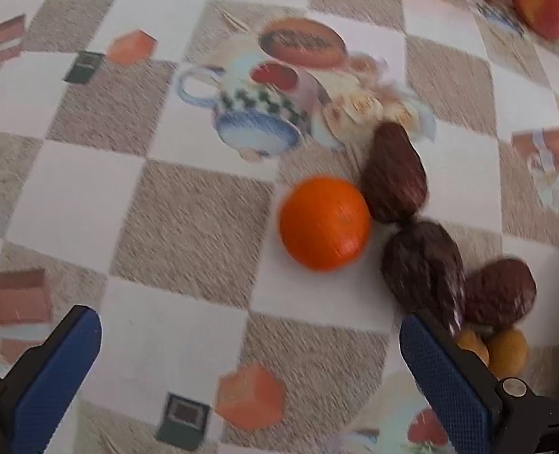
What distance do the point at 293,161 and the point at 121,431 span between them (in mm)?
153

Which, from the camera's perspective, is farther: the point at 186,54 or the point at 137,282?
the point at 186,54

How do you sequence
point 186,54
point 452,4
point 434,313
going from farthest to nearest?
point 452,4 → point 186,54 → point 434,313

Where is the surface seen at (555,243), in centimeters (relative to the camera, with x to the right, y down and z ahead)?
(17.6, 1.4, 18.0)

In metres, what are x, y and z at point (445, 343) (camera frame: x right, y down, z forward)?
(0.046, 0.033, 0.089)

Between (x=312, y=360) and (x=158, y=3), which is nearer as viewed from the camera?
(x=312, y=360)

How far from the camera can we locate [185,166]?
17.0 cm

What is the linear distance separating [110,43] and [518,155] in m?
0.267

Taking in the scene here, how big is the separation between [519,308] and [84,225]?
21.0 centimetres

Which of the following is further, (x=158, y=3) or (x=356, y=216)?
(x=158, y=3)

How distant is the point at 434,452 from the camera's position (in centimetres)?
14.1

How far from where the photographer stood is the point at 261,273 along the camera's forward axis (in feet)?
0.523

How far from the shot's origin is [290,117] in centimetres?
18.2

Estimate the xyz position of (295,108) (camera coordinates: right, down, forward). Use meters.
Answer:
(0.009, -0.062, 0.183)

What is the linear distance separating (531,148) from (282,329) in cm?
19.4

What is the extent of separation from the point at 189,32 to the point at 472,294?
0.691 feet

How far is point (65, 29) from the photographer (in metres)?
0.186

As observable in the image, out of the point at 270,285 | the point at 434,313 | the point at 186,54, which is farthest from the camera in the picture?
the point at 186,54

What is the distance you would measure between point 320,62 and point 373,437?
0.653 ft

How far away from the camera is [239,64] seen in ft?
0.615

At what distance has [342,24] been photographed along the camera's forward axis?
0.202 metres

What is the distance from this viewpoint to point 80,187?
0.161m

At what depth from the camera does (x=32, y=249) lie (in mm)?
150
